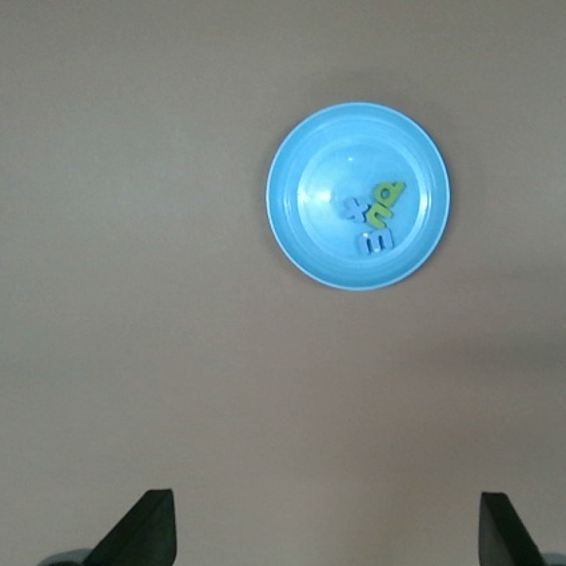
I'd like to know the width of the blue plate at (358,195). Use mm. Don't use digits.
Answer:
two hundred one millimetres
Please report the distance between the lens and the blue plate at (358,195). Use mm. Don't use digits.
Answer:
five hundred seventy-nine millimetres
